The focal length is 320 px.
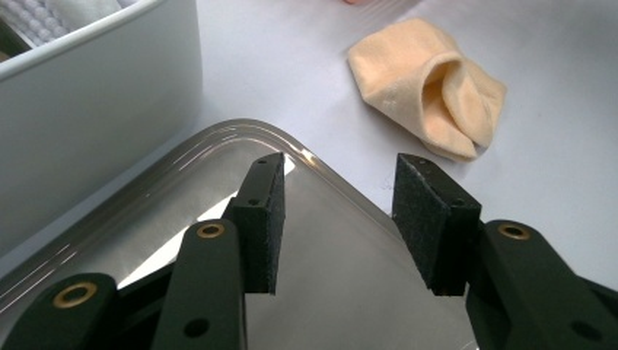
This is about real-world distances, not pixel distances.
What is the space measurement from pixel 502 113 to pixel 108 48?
0.22m

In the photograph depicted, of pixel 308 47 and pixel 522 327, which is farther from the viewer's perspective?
pixel 308 47

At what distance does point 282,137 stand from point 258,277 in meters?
0.10

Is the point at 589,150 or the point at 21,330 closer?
the point at 21,330

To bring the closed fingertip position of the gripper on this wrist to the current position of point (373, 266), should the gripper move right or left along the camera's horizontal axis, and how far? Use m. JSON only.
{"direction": "right", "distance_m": 0.020}

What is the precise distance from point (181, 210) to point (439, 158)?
0.14 meters

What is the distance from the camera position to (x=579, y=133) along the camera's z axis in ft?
0.69

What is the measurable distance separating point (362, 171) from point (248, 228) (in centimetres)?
10.2

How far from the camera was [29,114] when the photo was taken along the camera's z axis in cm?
8.6

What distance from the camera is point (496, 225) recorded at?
0.07m

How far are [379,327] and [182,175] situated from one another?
0.363 ft

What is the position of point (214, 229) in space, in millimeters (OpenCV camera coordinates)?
(-21, 13, 73)

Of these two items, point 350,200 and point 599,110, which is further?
point 599,110

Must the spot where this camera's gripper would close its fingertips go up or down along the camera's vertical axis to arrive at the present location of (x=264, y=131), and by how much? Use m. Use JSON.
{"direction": "up", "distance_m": 0.029}

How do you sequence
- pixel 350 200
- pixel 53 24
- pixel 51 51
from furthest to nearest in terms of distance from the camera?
pixel 350 200 > pixel 53 24 > pixel 51 51

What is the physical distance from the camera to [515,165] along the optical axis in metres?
0.19

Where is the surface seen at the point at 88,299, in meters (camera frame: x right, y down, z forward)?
(-0.038, 0.022, 0.055)

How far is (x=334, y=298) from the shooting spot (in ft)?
0.44

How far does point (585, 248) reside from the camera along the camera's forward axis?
17.0cm

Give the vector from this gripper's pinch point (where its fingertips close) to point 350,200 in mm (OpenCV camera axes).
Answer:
(11, 6, 45)

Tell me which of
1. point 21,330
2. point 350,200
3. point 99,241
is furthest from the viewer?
point 350,200

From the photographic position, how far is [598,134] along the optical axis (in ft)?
0.70

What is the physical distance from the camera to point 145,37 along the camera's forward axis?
0.10 meters

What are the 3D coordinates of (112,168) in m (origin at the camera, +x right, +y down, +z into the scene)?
(-0.084, -0.002, 0.135)

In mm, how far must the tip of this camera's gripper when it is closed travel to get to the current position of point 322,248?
42

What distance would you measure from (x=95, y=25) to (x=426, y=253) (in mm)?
107

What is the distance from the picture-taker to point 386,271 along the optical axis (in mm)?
144
